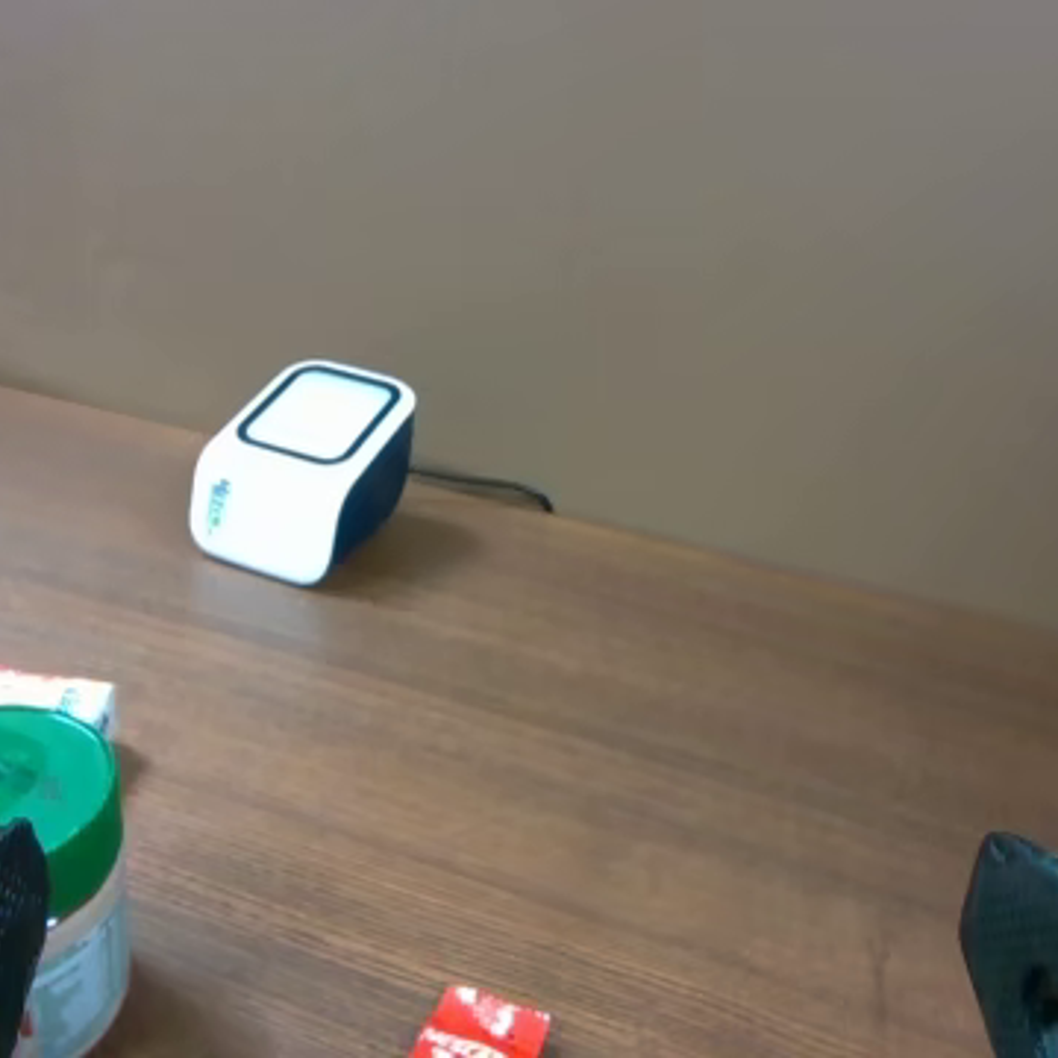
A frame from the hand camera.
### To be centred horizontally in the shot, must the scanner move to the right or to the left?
Right.

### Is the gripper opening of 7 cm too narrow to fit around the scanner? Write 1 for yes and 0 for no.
1

